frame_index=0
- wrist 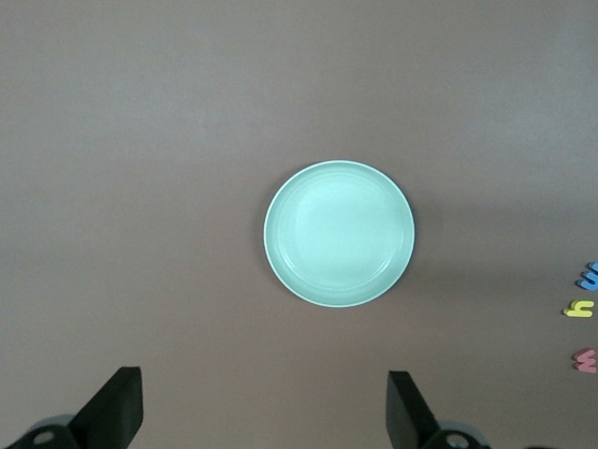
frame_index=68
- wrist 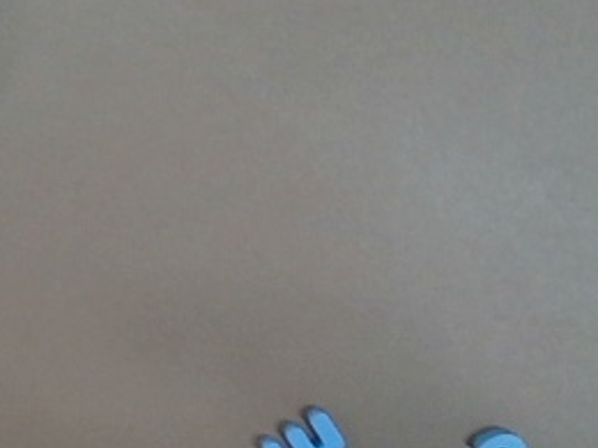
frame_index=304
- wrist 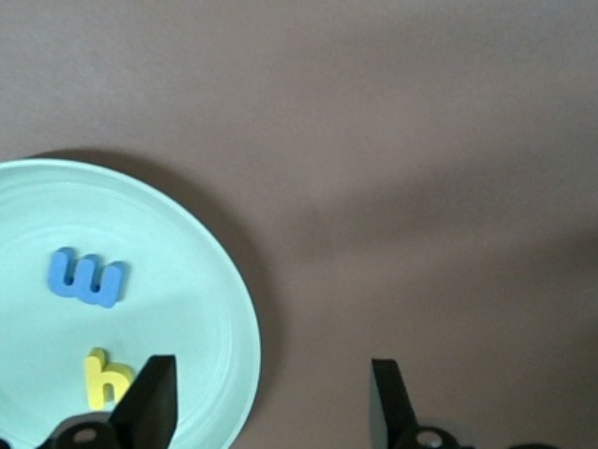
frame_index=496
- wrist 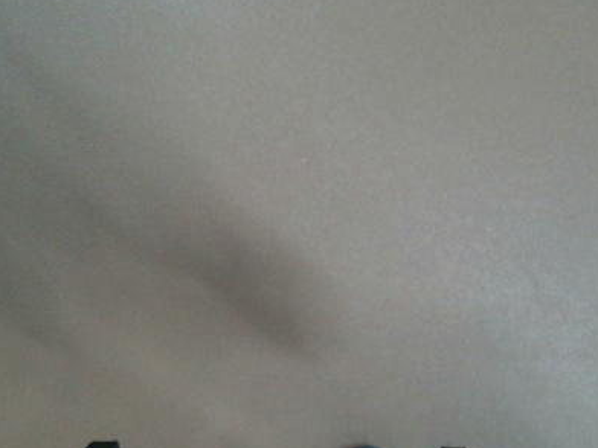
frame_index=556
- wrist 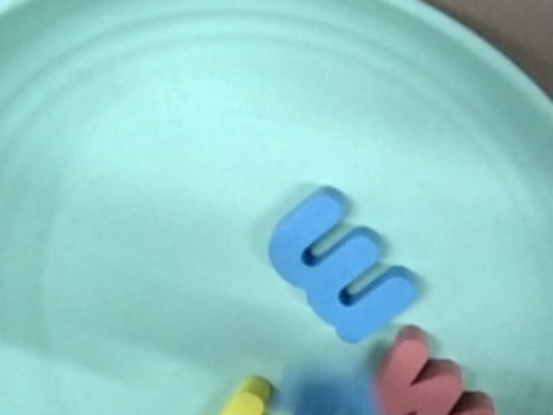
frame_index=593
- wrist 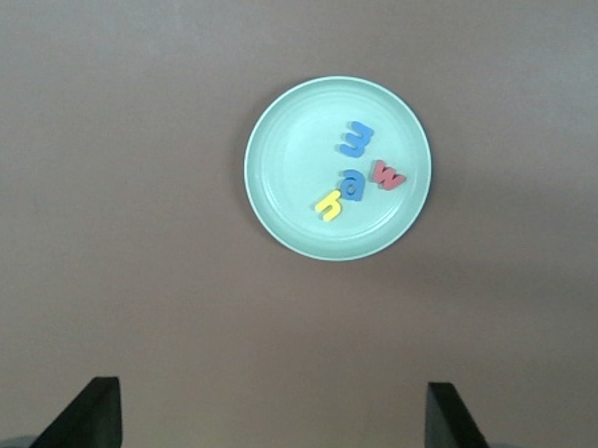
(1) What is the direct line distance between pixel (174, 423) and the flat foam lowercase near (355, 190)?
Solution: 37.6 cm
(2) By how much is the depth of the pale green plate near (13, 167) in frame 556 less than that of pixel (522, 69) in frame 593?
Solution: 33.2 cm
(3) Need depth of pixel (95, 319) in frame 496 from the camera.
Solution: 21.8 cm
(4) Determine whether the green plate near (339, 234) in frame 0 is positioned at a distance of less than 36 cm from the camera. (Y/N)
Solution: N
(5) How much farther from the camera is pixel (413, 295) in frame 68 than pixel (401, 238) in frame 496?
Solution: 22.5 cm
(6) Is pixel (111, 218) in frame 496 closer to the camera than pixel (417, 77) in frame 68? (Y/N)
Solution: Y
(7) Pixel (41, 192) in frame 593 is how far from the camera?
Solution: 58.8 cm
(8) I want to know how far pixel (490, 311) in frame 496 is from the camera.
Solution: 22.3 cm
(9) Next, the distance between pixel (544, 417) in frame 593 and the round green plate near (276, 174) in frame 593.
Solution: 45.8 cm
